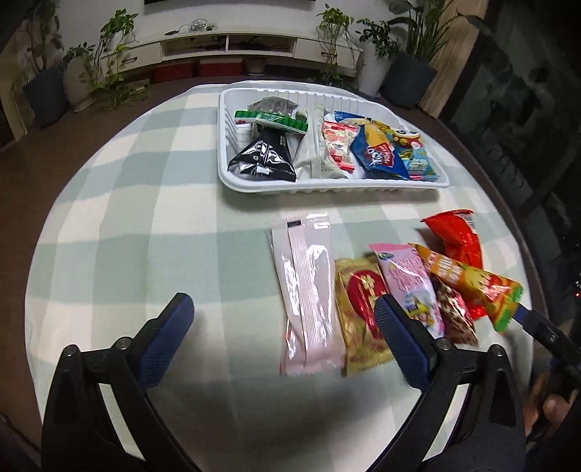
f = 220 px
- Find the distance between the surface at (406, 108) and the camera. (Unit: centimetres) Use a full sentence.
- The distance from the camera to the surface at (406, 108) comes out to 167.1 cm.
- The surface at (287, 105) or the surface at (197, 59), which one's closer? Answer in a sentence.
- In this photo, of the surface at (197, 59) and the surface at (287, 105), the one closer to the camera is the surface at (287, 105).
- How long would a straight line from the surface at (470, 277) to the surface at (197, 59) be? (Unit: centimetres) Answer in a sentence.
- The actual distance between the surface at (470, 277) and the surface at (197, 59) is close to 193.8 cm.
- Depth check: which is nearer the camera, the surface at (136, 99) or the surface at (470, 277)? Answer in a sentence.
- Weighing the surface at (136, 99) against the surface at (470, 277) for camera distance, the nearer is the surface at (470, 277).
